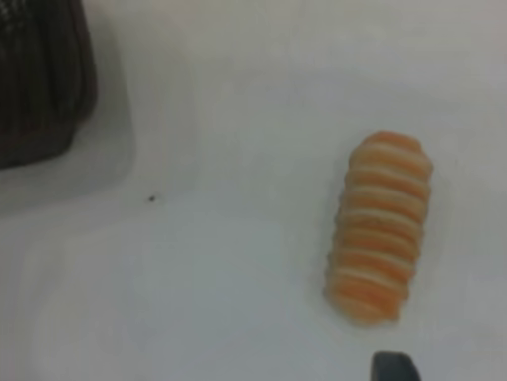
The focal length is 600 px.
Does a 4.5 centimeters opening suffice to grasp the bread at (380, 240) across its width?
nope

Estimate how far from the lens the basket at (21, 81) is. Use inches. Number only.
18.7

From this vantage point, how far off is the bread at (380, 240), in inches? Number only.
16.3

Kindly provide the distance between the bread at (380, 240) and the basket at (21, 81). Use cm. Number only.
30.2

